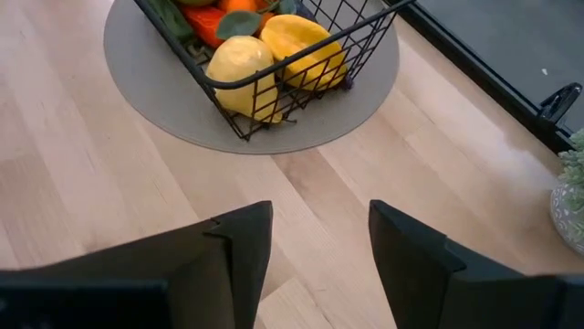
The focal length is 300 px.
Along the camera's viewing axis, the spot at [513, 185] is 32 centimeters out.
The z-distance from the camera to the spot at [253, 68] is 27 centimeters.
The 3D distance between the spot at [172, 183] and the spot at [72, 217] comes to 9 centimeters.
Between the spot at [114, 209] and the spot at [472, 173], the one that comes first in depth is the spot at [114, 209].
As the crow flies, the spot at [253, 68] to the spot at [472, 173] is 25 centimeters.
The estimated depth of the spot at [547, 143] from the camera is 34 centimeters.
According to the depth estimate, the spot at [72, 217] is 26 centimeters from the camera.
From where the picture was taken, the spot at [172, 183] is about 29 centimeters away.
